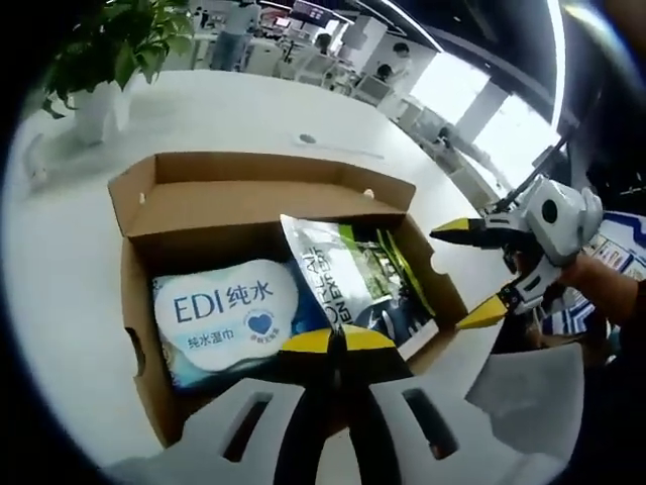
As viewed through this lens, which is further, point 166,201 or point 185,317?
point 166,201

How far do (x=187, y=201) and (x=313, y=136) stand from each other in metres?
0.388

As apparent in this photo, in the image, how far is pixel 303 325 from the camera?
0.144 meters

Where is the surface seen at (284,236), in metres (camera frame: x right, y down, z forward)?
(-0.040, 0.002, 0.178)

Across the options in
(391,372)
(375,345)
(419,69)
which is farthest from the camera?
(419,69)

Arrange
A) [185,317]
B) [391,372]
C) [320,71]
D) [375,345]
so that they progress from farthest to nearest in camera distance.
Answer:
[320,71] → [185,317] → [375,345] → [391,372]

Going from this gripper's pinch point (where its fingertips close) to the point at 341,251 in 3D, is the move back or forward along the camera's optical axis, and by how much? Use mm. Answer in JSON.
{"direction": "forward", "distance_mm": 46}

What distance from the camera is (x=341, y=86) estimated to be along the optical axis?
361.9 centimetres

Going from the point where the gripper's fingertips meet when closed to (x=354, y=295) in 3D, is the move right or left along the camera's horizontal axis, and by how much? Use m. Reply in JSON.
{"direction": "right", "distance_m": 0.019}

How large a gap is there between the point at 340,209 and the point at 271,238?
79 mm

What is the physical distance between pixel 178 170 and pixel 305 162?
0.189m

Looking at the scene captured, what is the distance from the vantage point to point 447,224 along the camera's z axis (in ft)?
0.719

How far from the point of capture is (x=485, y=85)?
121.89 inches

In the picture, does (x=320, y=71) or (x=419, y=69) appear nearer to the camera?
(x=320, y=71)

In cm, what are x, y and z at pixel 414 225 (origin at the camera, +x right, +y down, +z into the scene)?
(10.1, -1.1, 24.9)

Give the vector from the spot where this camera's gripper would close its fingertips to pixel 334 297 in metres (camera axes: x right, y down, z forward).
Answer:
(0.004, -0.010, 0.009)

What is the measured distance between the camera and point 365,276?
6.86 inches

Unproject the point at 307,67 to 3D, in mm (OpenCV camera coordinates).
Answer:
(-306, -2088, 2071)

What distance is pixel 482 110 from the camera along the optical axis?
3.384 metres

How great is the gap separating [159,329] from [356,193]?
0.297m

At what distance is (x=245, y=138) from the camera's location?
1.195 ft

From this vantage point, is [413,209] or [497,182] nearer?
[413,209]

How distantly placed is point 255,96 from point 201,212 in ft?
1.836

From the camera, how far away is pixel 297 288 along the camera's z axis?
6.29 inches

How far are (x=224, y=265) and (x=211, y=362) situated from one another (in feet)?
0.276

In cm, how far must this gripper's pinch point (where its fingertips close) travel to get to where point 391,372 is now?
6.6

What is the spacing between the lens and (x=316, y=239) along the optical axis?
0.522 feet
